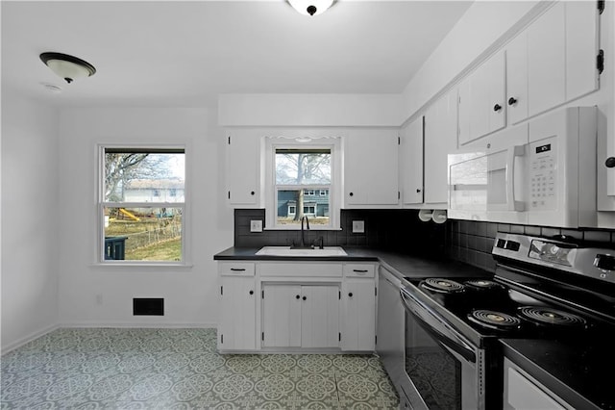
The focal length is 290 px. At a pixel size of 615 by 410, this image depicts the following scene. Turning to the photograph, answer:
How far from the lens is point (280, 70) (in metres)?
2.35

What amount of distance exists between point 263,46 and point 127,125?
218 cm

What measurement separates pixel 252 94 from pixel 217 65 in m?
0.58

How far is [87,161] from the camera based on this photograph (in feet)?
10.8

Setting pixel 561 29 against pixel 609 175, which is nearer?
pixel 609 175

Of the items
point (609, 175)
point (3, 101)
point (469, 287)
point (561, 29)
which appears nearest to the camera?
point (609, 175)

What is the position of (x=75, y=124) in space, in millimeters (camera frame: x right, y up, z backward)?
(-2636, 911, -3277)

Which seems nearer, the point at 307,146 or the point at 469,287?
the point at 469,287

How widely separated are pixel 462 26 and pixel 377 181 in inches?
58.2

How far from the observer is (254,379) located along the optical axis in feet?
7.36

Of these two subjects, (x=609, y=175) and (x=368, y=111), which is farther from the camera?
(x=368, y=111)

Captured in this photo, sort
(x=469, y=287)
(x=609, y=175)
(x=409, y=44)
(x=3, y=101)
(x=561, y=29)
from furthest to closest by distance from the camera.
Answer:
(x=3, y=101), (x=409, y=44), (x=469, y=287), (x=561, y=29), (x=609, y=175)

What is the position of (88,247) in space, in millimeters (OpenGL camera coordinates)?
(-2482, -485, -3275)

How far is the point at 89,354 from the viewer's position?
2.63 meters

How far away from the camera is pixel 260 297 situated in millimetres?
2557

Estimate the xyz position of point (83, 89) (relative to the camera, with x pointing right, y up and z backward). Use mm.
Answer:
(-2155, 1103, -2771)

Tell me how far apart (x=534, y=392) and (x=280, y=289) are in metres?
1.96

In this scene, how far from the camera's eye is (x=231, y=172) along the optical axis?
9.41ft

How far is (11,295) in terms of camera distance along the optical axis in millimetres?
2764

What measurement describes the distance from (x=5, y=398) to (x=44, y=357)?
24.1 inches

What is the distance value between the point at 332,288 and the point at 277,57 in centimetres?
193

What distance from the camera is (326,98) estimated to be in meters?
2.85

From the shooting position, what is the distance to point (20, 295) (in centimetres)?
286
